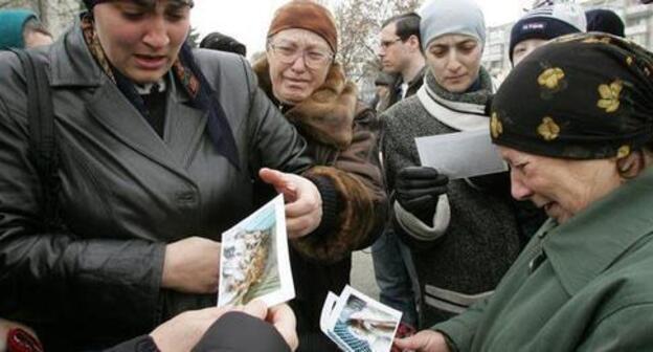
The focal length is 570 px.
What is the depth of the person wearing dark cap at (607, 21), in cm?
318.0
